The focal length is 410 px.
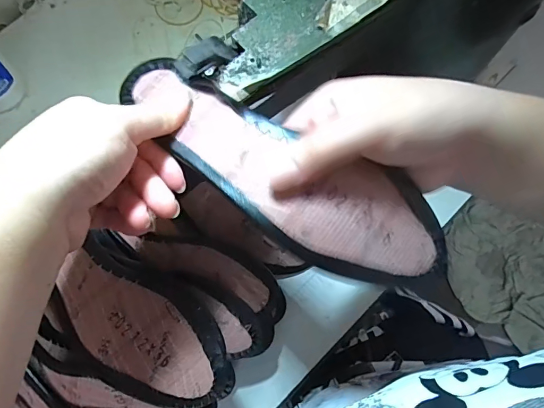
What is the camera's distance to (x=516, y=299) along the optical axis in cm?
114.9

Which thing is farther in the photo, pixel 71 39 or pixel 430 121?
pixel 71 39

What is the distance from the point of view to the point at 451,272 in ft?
3.83

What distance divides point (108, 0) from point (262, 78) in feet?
1.08

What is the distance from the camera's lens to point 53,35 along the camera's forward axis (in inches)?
18.95

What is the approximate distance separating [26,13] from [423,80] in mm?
481

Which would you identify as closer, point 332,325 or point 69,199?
point 69,199

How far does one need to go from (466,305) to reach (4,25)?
120.2 cm

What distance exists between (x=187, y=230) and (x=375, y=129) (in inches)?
9.06

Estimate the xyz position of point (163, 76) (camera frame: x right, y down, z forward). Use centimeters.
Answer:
(-7.0, -8.2, 26.5)

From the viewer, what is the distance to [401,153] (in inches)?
8.46

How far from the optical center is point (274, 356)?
405 millimetres

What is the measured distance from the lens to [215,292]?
349mm

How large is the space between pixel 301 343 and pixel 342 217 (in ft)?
0.74

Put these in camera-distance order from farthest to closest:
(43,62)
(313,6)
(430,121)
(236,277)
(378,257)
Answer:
(43,62)
(236,277)
(313,6)
(378,257)
(430,121)

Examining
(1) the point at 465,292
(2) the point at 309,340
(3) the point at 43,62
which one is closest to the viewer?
(2) the point at 309,340

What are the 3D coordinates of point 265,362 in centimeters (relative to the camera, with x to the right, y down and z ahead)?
(-0.6, 15.7, 40.5)

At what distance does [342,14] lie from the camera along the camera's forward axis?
11.24 inches

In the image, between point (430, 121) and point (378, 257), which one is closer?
point (430, 121)

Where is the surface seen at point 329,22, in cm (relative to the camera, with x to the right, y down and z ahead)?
(4.0, -12.6, 28.4)

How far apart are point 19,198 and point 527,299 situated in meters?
1.31

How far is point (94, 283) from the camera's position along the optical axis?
30.8cm

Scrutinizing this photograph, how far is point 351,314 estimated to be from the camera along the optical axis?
41.5cm
